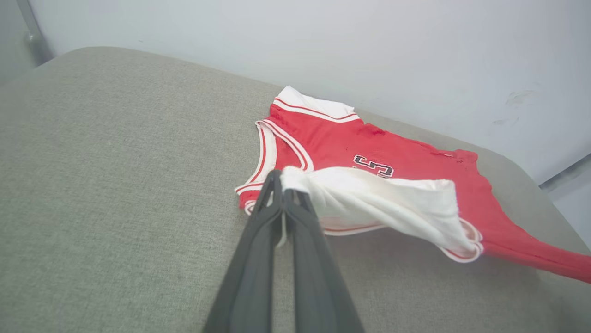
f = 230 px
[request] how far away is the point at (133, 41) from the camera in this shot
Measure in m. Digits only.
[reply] 0.582
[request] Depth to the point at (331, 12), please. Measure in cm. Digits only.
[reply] 52.4
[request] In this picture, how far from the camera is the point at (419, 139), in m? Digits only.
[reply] 0.489
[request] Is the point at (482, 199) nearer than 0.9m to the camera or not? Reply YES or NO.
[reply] YES
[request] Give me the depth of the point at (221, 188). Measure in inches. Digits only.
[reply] 10.3
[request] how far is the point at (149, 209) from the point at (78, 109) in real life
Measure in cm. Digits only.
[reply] 18.9
